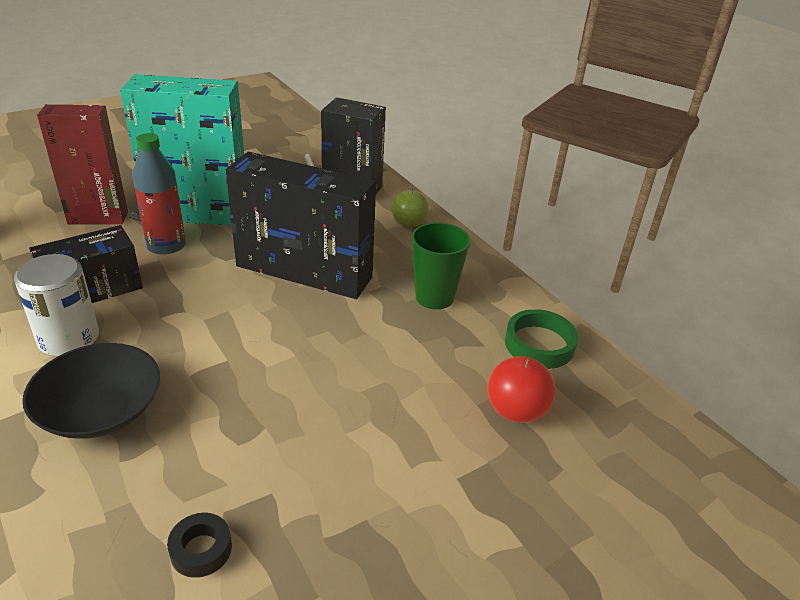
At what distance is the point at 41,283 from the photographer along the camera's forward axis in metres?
0.81

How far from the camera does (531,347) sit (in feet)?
2.94

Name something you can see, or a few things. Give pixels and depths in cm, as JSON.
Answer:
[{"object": "bottle", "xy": [157, 197], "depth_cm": 99.5}]

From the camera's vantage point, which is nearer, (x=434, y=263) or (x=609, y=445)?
(x=609, y=445)

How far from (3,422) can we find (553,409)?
63.6 centimetres

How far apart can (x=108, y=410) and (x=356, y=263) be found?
0.36m

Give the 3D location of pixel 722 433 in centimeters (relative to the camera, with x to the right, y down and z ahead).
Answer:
(38.5, 15.9, 82.8)

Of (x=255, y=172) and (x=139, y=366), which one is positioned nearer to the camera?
(x=139, y=366)

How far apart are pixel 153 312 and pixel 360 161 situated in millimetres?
430

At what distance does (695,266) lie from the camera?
232.6 centimetres

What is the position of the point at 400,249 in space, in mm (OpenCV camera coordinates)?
(1, -80, 1101)

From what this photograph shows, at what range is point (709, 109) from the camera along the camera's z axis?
344.8 centimetres

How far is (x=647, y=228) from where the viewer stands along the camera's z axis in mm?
2504

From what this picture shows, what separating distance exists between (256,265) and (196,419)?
29.4 centimetres

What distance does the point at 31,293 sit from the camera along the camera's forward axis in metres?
0.80

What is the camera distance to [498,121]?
3.19 m

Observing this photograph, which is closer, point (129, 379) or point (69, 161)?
point (129, 379)

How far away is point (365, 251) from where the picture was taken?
0.97 meters
